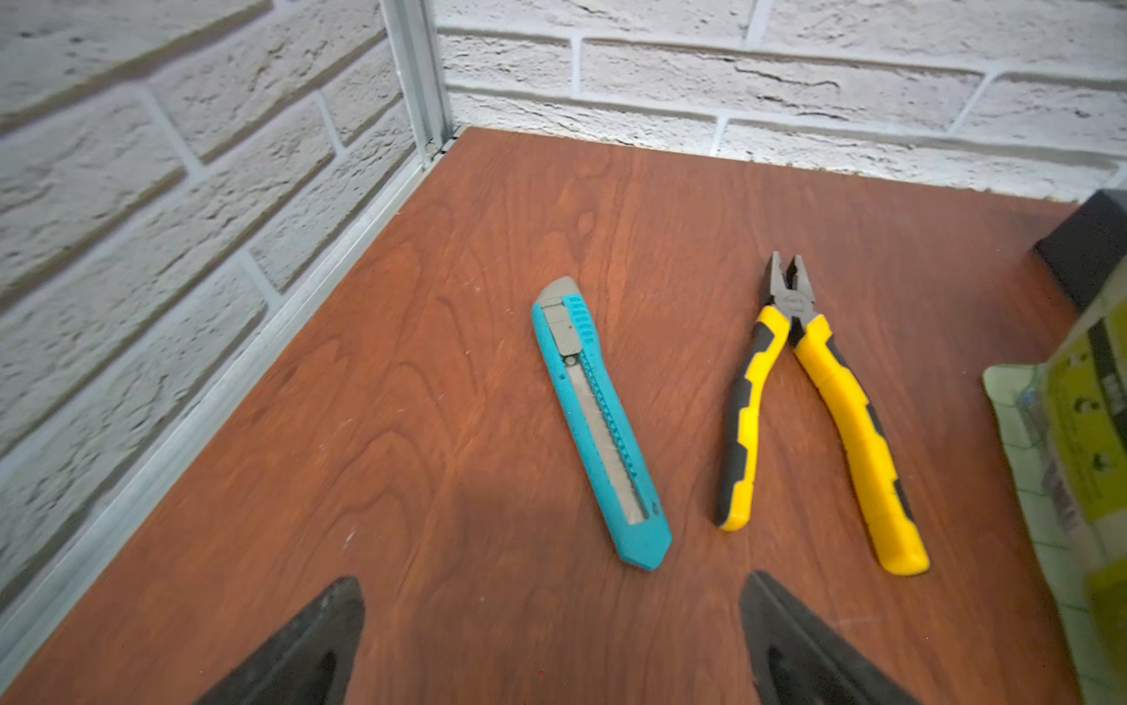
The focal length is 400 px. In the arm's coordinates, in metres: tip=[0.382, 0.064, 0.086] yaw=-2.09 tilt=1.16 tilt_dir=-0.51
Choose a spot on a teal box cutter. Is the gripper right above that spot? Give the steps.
Teal box cutter: pixel (600, 432)
Spot straight below the gripper: (557, 635)
Gap right in the picture ~ 0.022 m
Gap up in the picture ~ 0.077 m
Picture right, in the arm's axes = (cos(yaw), sin(yaw)) = (cos(-2.09), sin(-2.09)) = (-0.496, -0.868)
Picture up, in the arm's axes = (-sin(yaw), cos(yaw)) = (0.868, -0.496)
Move = gap right * picture right + gap up * picture up = 0.022 * (-0.496, -0.868) + 0.077 * (0.868, -0.496) = (0.056, -0.057) m
Target = tip + move = (0.382, 0.064) + (0.056, -0.057) = (0.438, 0.007) m
Length of the move = sqrt(0.056**2 + (-0.057)**2) = 0.080 m
Lined up (within 0.02 m)? 0.080 >= 0.02, so no
